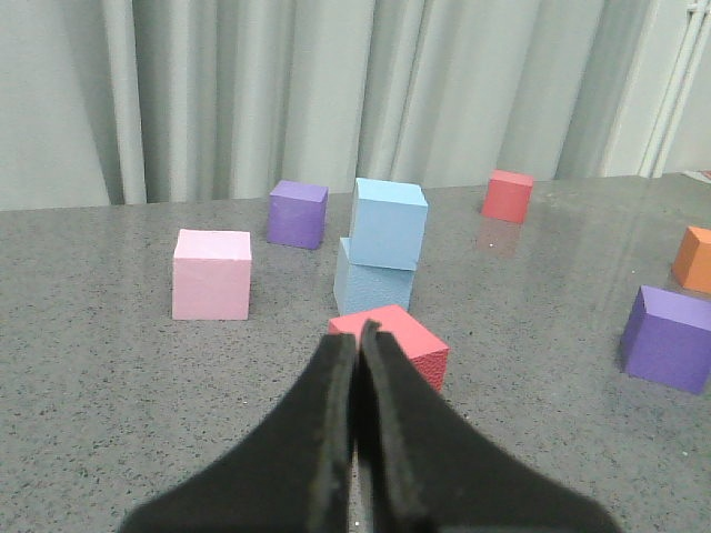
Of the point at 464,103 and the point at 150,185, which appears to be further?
the point at 464,103

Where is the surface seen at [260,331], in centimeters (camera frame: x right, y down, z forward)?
(-8.2, 7.6, 46.4)

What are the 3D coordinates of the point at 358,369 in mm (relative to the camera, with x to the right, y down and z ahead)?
(0, 27, 114)

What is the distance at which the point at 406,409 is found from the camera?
8.4 centimetres

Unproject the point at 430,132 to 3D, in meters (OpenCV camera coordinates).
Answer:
(0.126, -0.185, 0.925)

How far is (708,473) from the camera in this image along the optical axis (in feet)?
1.226

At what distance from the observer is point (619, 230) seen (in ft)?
2.728

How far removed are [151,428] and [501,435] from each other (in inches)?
9.26

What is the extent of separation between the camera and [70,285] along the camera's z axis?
0.497 meters

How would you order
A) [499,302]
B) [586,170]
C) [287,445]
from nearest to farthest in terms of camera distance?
[287,445], [499,302], [586,170]

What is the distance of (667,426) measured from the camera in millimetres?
416

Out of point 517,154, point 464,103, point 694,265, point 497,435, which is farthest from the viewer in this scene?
point 517,154

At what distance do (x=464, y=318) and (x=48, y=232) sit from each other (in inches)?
17.67

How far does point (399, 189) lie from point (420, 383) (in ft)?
1.299

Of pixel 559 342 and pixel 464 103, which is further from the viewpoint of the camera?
pixel 464 103

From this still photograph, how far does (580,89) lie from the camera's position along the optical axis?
107.3 cm

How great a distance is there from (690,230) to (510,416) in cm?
42.7

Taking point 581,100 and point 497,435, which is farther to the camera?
point 581,100

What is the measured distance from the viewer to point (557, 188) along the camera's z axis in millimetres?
1023

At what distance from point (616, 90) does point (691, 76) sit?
0.171 metres

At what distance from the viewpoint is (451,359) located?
46.2cm

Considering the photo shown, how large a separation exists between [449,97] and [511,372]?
59.1 cm

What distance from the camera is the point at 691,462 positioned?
382 mm
